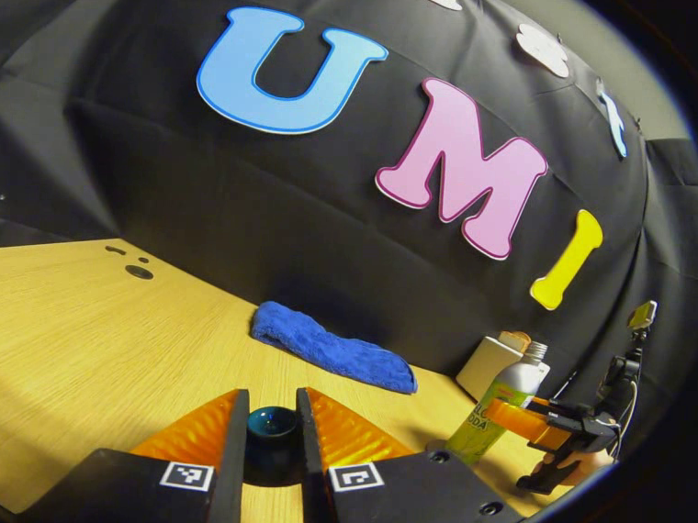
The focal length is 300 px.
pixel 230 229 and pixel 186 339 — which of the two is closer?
pixel 186 339

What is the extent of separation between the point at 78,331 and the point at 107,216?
0.411 metres

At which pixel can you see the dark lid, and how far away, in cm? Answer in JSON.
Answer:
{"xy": [273, 423], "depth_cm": 11.0}

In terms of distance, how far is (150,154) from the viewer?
0.436 m

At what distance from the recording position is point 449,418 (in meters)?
0.431

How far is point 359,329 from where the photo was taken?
1.998 feet

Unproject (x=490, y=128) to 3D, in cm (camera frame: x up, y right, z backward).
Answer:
(31.4, 32.9, -52.7)

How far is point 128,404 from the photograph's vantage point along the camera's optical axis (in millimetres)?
155

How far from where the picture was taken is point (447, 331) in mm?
644

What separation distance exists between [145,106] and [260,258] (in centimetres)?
42.5

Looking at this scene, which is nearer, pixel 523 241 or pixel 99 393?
pixel 99 393

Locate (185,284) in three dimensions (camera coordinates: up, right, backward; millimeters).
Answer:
(-52, -305, -492)

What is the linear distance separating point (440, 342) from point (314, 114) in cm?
60.9

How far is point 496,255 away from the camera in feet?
1.918

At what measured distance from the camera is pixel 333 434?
0.307 feet

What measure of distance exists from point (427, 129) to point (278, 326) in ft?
1.613

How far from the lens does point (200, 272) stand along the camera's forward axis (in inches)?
21.11

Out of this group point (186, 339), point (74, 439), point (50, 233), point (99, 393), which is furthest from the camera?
point (50, 233)
